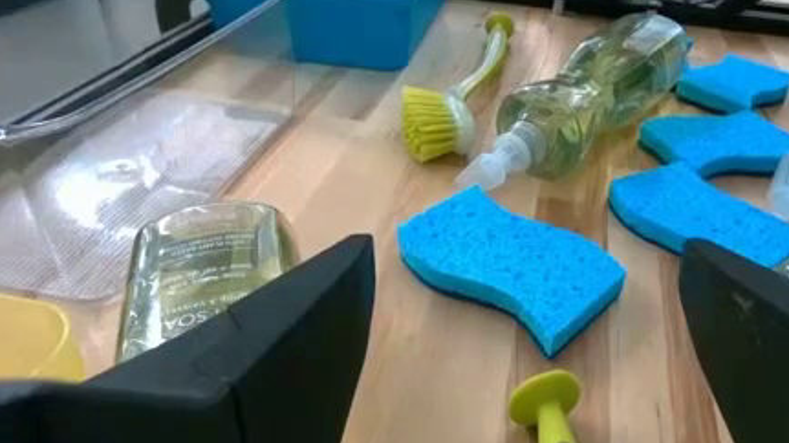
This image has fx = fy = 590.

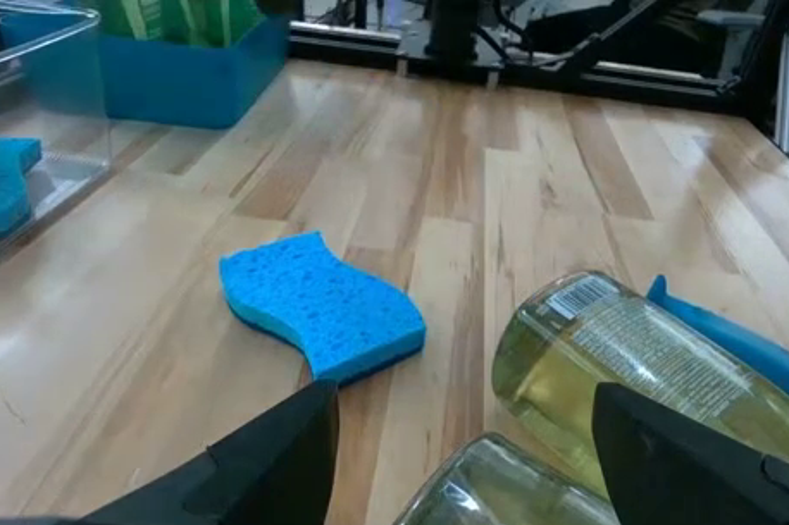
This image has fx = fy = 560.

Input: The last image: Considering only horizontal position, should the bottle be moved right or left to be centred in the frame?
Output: left
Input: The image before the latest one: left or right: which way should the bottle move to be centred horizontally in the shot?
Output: right
